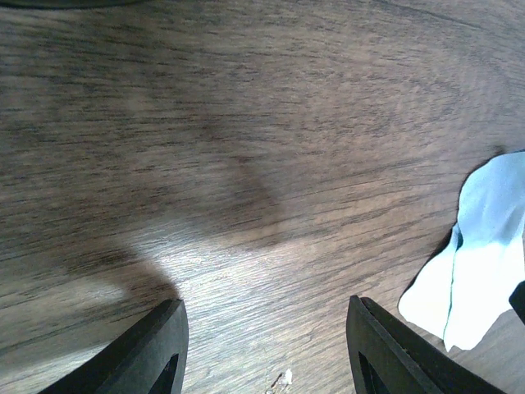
**Question:** What lateral offset do the fingertips have to make up to be aligned with the cloth near (460, 291)?
**Answer:** Approximately 11.5 centimeters to the right.

**Question:** Depth of the cloth near (460, 291) from the viewer?
**Answer:** Approximately 18.8 centimeters.

